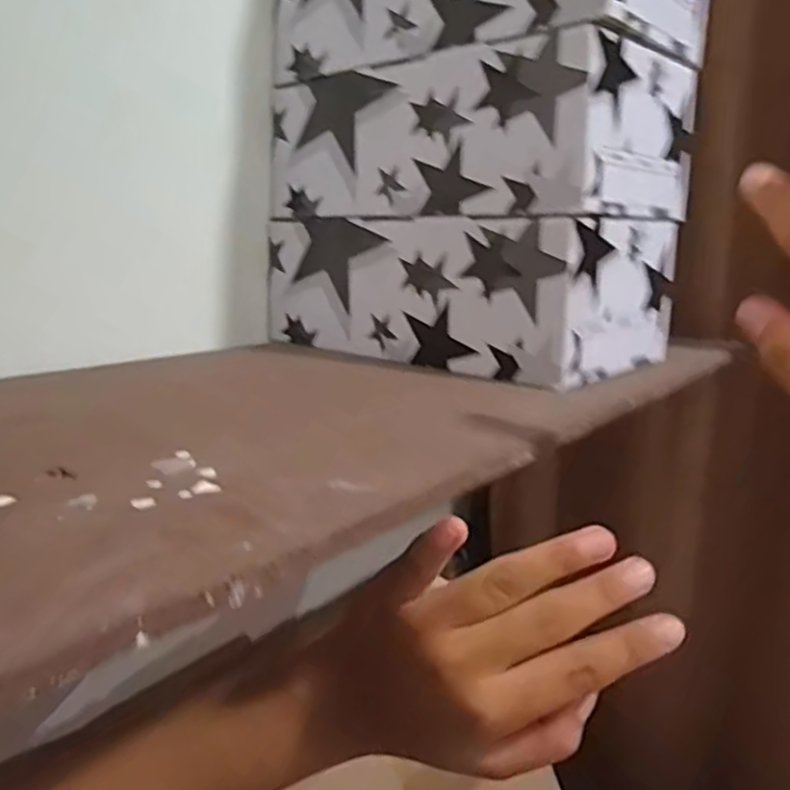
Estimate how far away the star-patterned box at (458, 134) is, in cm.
51.3
